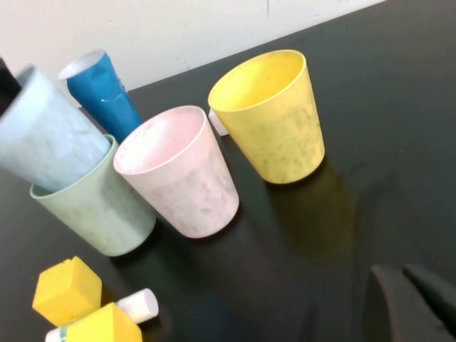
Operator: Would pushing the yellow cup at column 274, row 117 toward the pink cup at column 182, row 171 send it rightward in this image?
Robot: no
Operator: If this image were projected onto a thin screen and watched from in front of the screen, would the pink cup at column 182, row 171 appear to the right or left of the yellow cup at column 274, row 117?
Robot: left
